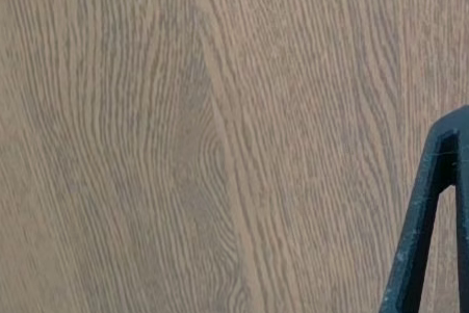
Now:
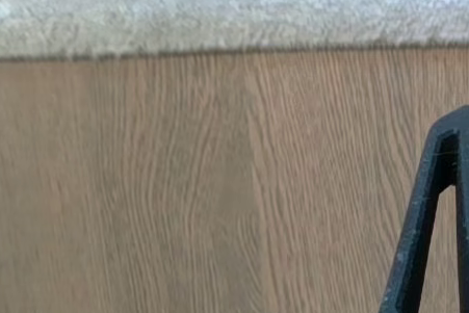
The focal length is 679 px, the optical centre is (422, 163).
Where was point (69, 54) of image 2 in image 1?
out of view
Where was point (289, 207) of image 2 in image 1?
[258, 141]
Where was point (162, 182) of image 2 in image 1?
[109, 115]
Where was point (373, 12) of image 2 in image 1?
out of view
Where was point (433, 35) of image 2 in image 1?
out of view
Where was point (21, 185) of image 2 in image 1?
out of view
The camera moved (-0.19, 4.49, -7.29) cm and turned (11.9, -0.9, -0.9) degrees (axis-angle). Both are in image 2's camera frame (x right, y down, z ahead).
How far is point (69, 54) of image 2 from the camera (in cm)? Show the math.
Same point in image 1: out of view, so can't triangulate
Depth by eye ≈ 51.5 cm
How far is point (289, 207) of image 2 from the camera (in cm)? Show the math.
Same point in image 1: (258, 141)
Lens distortion: small
Corrected for the turn = (258, 141) rotated by (-11.9, 0.9, 0.9) degrees = (266, 281)
Disparity in y = 281 - 207 = 74 px
Pixels from centre = 281 - 163 = 118 px
Depth = (focal length * move down - pixels from centre * move ahead) / disparity = (679 * 4.49 - 118 * (-7.29)) / 74 = (3048.71 - (-860.22)) / 74 = 3908.93 / 74 = 52.8 cm
